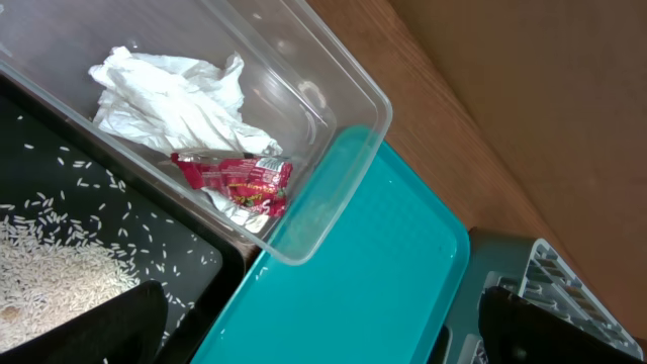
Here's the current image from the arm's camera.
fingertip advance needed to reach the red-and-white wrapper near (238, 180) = 198 mm
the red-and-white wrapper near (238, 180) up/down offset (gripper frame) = Down 57 mm
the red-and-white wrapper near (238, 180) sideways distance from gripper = Left 79 mm
